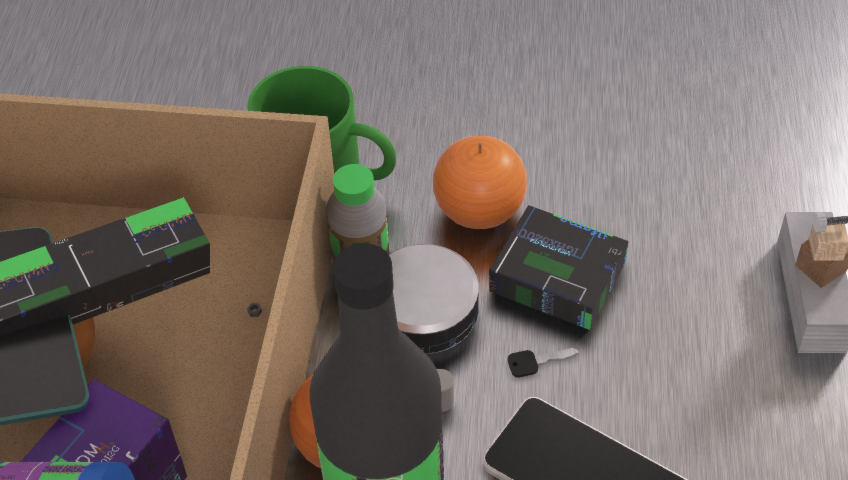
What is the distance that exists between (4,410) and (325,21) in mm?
528

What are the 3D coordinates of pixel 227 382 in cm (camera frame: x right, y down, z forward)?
(-14.6, 10.6, 99.3)

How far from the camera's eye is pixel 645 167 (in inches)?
44.20

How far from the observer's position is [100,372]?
1002mm

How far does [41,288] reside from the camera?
0.907 meters

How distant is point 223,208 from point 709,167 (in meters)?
0.406

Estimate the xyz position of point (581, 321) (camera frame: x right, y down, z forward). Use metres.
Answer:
(0.120, 0.062, 1.015)

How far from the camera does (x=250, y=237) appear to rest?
1.082 m

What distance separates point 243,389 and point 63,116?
25.4 cm

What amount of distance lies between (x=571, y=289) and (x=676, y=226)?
0.128 meters

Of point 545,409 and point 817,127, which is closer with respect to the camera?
point 545,409

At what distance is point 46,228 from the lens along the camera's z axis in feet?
3.589

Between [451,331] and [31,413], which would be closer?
[31,413]

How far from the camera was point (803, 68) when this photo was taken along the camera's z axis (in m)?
1.193

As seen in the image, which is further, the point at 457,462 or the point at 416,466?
the point at 457,462

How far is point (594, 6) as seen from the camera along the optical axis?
4.112ft

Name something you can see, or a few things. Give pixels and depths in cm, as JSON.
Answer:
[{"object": "bolt", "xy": [824, 222], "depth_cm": 95.4}, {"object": "bottle", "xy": [375, 383], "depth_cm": 72.6}]

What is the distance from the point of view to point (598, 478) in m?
0.928
